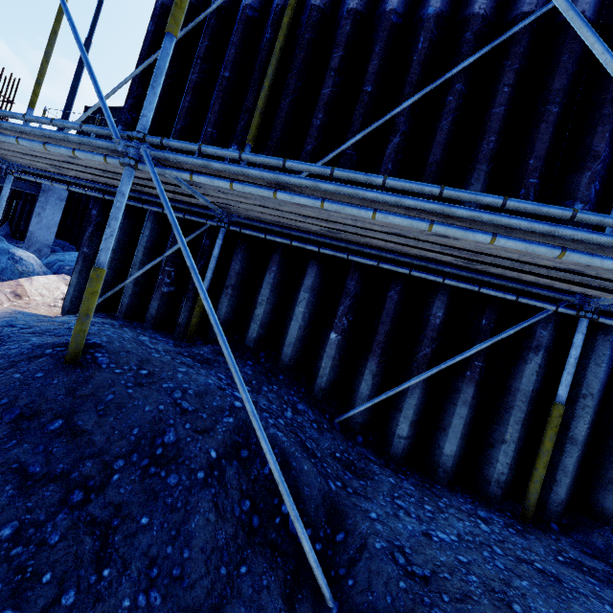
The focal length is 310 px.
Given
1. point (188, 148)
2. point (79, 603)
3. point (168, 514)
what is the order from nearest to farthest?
point (79, 603) < point (168, 514) < point (188, 148)

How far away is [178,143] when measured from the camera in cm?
235

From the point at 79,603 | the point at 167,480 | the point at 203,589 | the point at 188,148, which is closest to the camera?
the point at 79,603

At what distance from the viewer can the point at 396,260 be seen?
3.51m

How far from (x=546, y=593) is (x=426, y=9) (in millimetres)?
5692

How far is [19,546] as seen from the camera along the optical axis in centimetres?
149

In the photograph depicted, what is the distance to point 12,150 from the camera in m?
4.05

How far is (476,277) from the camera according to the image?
3148 millimetres

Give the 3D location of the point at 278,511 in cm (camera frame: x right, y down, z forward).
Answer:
(-20, 142, 212)

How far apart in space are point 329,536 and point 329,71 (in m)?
4.88

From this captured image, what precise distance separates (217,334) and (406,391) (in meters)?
2.25

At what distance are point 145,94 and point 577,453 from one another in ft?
23.2

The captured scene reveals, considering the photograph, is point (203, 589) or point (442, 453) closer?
point (203, 589)

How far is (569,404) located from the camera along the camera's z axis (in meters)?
3.02

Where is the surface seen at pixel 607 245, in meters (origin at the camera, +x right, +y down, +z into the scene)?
(1.63, -0.33, 1.66)

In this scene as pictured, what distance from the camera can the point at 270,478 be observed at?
227 cm

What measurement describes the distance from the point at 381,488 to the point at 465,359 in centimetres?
157

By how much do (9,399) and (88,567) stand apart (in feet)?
4.21

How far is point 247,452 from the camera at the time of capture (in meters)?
2.35

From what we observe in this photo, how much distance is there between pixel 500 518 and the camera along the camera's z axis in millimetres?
2844

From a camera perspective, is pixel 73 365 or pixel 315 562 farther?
pixel 73 365

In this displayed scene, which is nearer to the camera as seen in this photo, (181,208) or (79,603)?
(79,603)

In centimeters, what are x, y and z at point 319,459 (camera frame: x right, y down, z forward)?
(12, 136, 273)
